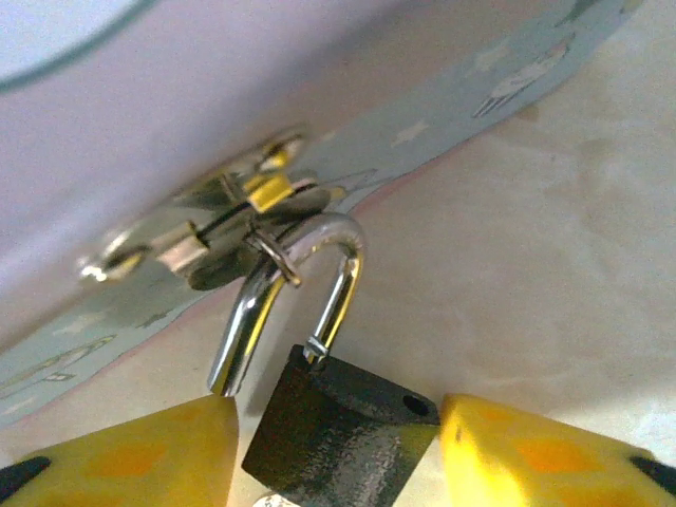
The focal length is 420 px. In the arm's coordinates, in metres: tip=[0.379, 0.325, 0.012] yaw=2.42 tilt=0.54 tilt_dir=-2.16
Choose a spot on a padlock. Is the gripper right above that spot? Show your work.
Padlock: at (343, 433)
Going straight down, the gripper lands at: (341, 414)
Offset right in the picture ≈ 0.001 m
Offset up in the picture ≈ -0.002 m
Picture right, in the arm's axes = (cos(yaw), sin(yaw)) = (cos(2.42), sin(2.42)) = (-0.751, 0.661)
Picture up, in the arm's axes = (-sin(yaw), cos(yaw)) = (-0.661, -0.751)
Move = offset right * picture right + offset up * picture up = 0.001 * (-0.751, 0.661) + (-0.002) * (-0.661, -0.751) = (0.001, 0.002) m
Goal = tip + move = (0.379, 0.325) + (0.001, 0.002) = (0.380, 0.327) m
Distance to move = sqrt(0.001^2 + 0.002^2) = 0.002 m
Lined up (within 0.02 m)? 0.002 < 0.02, so yes
